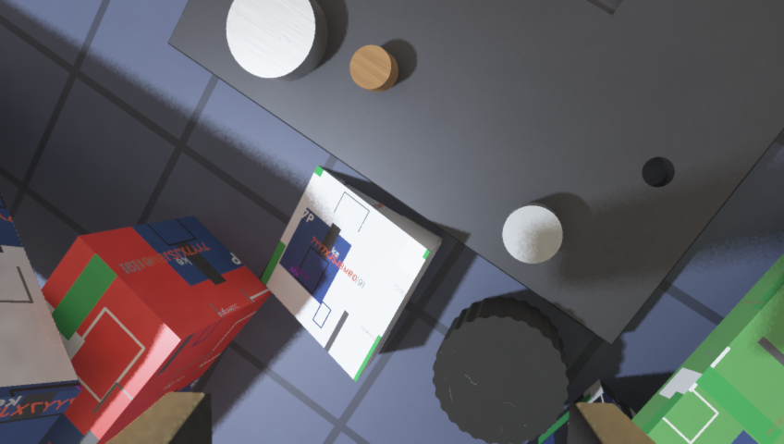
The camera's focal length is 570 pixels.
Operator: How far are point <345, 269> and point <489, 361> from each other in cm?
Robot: 5.6
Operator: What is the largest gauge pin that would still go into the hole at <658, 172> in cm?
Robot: 0.9
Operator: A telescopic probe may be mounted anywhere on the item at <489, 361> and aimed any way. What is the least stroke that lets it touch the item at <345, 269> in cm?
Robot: 1.7
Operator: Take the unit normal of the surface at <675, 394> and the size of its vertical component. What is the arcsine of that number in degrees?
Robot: 0
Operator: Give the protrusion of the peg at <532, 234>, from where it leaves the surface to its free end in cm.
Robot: 1.2
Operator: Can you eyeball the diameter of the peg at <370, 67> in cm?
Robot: 1.3
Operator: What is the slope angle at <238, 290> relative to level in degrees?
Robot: 90
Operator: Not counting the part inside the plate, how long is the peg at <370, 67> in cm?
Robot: 0.9
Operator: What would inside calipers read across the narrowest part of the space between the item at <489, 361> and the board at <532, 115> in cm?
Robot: 0.6
